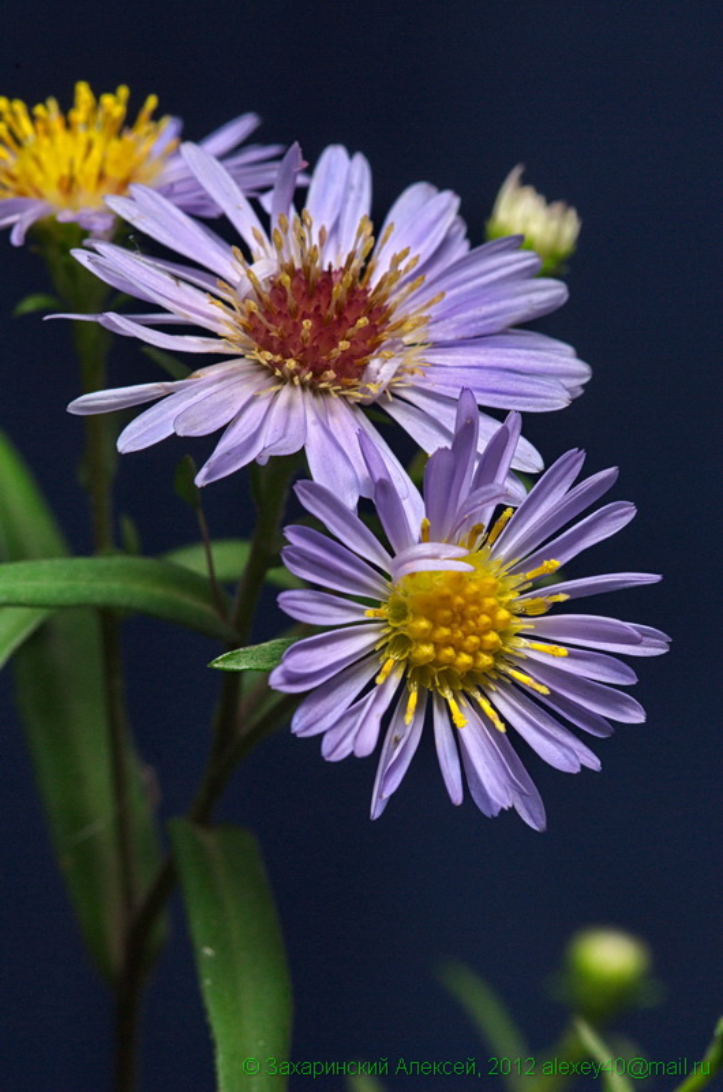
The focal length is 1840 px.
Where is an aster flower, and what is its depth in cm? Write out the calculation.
Position in the image: (332, 321)
Edge pixels: (98, 317), (585, 366)
Size in pixels = √((585 − 98)² + (366 − 317)²) = 489 px
Real size ≈ 3.1 cm
Distance = focal length × real size / size in pixels = 1840 × 3.1 / 489 = 11.7 cm
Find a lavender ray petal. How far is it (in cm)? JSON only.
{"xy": [598, 584], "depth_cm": 11.1}
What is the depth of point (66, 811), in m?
0.148
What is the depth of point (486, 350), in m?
0.118
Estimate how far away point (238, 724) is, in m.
0.123
